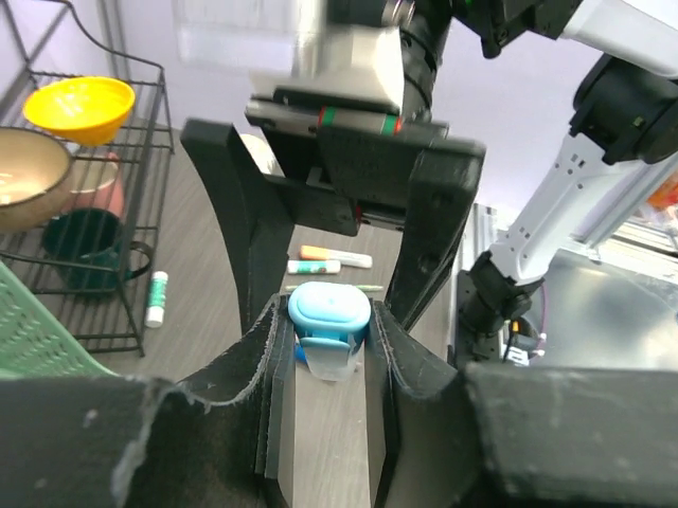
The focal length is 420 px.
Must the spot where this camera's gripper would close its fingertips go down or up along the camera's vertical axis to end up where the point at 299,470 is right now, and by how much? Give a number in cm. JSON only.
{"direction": "down", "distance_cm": 22.2}

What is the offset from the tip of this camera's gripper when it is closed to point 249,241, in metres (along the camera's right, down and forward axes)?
(-0.037, -0.025, 0.039)

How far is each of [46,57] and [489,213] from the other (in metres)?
0.844

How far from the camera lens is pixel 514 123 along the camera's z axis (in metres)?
0.735

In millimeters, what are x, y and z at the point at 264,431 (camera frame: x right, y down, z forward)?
(-13, 30, 70)

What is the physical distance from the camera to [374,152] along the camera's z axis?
0.155 metres

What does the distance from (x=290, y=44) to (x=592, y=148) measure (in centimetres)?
39.9

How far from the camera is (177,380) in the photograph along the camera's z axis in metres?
0.503

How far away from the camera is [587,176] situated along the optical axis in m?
0.418

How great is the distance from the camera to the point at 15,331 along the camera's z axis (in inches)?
15.04

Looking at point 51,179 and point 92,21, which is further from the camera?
point 92,21

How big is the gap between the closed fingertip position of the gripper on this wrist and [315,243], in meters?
0.554

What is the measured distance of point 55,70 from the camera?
692mm

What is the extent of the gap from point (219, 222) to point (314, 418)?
0.383m

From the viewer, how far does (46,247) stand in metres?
0.478

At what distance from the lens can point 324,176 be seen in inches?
7.69

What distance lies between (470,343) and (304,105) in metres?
0.537

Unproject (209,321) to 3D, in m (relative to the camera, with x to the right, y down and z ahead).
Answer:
(-0.178, 0.088, 0.564)

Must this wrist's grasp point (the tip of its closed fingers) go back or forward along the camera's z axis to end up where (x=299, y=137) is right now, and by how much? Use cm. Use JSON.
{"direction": "forward", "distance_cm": 2.9}

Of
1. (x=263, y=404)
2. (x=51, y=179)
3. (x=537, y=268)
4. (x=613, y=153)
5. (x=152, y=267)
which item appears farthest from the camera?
(x=152, y=267)

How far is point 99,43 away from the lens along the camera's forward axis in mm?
726

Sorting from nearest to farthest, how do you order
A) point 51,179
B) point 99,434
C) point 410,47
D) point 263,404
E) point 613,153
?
point 99,434
point 263,404
point 410,47
point 613,153
point 51,179

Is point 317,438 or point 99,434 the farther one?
point 317,438

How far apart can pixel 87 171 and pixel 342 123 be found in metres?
0.501

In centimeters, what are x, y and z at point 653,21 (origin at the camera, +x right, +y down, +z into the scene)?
(20.2, -15.2, 26.6)

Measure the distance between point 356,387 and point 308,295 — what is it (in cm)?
45.6
